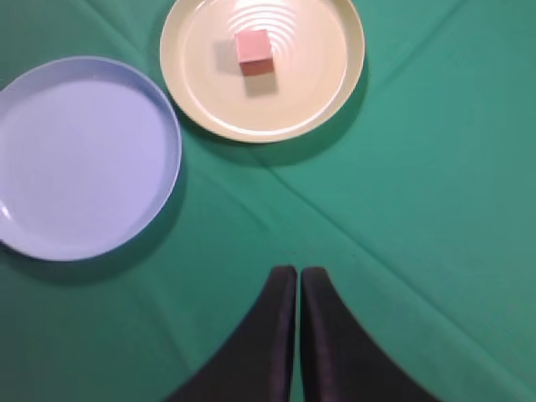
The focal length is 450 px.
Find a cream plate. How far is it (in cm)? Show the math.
Pixel: (328, 79)
Endpoints: (160, 50), (364, 50)
Span in pixels = 364 - 160 = 204 px
True span ≈ 18.7 cm
Depth = focal length * true span / span in pixels = 450 * 18.7 / 204 = 41.2 cm
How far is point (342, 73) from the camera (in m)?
0.419
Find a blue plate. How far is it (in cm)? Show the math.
Pixel: (84, 156)
Endpoints: (91, 56), (91, 257)
Span in pixels = 257 - 56 = 201 px
True span ≈ 18.3 cm
Depth = focal length * true span / span in pixels = 450 * 18.3 / 201 = 41.0 cm
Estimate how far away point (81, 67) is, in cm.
42.4
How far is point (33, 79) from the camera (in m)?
0.420
